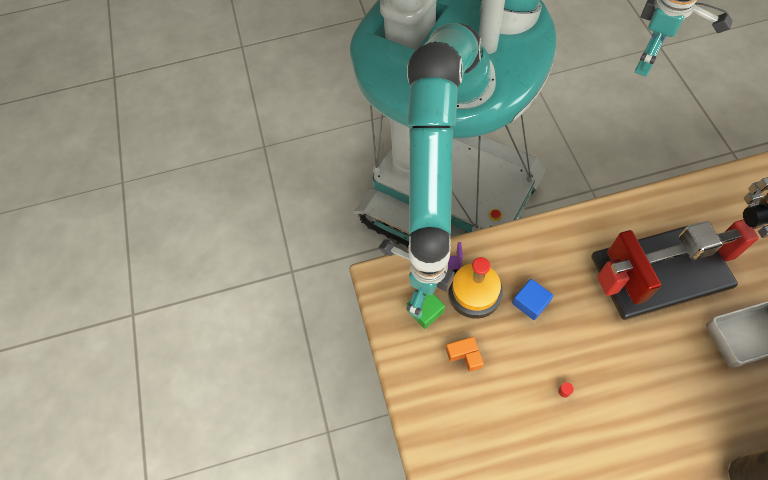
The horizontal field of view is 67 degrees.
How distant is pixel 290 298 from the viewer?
212.2 centimetres

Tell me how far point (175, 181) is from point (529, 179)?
1.412 m

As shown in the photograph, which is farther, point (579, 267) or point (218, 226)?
point (218, 226)

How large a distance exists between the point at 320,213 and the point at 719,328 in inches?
58.12

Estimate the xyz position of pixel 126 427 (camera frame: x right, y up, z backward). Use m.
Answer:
(-0.862, -0.628, -1.940)

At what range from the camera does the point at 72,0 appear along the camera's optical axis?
291.6 centimetres

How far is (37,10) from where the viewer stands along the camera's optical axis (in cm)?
289.5

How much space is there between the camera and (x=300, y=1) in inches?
111.41

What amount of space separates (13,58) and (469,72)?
2.476m

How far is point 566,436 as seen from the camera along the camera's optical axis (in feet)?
3.677

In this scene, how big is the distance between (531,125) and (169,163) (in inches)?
59.94

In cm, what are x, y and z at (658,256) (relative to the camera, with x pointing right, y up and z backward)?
(54.6, -3.3, -115.2)

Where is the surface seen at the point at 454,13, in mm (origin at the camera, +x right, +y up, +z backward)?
(189, 606, -1551)

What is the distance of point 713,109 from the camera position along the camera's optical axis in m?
2.412

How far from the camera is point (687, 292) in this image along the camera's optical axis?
47.61 inches

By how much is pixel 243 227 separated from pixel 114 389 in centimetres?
73.2

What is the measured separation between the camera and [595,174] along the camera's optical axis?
90.44 inches

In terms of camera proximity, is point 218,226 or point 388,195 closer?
point 388,195

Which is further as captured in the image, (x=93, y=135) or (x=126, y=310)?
(x=93, y=135)

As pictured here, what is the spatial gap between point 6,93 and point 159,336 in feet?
4.877

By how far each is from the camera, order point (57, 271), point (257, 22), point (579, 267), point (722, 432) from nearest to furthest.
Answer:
point (722, 432), point (579, 267), point (57, 271), point (257, 22)

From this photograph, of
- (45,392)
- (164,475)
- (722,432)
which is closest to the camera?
(722,432)

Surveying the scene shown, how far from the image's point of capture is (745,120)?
2.379 metres
